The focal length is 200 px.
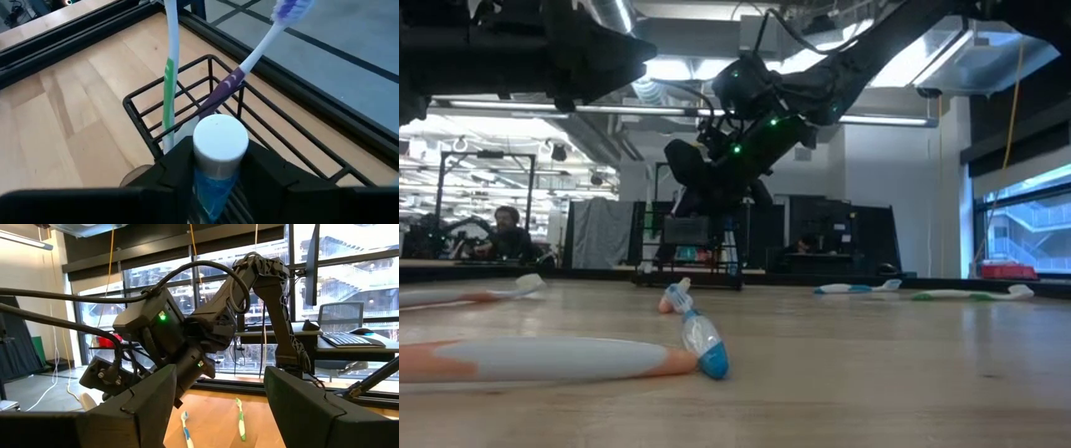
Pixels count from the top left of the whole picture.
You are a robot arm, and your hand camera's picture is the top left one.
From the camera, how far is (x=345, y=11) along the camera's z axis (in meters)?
1.699

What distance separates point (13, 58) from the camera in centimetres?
32.9

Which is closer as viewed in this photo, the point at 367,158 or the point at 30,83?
the point at 367,158

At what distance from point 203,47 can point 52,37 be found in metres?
0.267

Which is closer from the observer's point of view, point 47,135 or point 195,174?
point 195,174

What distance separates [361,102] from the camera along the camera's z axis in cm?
118.4

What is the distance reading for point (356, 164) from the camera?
0.188 metres

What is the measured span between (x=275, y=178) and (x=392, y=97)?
5.189ft

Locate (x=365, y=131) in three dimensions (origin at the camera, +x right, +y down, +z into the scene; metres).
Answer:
(0.160, 0.021, 0.192)

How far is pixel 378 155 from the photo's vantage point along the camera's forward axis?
189mm

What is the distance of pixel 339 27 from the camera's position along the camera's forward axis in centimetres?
159.5

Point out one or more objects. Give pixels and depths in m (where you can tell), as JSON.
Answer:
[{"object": "black wire basket", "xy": [187, 89]}, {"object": "white cap", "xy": [220, 142], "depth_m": 0.084}, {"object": "green-and-white toothbrush", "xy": [168, 81]}]

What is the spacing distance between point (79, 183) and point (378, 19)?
223.1 centimetres

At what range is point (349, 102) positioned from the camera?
3.911ft

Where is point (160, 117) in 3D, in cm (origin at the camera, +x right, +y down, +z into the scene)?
(-4.6, 0.9, 24.6)

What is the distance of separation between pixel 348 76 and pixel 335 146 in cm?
140.9

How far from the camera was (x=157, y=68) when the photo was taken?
29.9cm

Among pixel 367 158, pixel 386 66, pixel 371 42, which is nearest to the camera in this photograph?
pixel 367 158
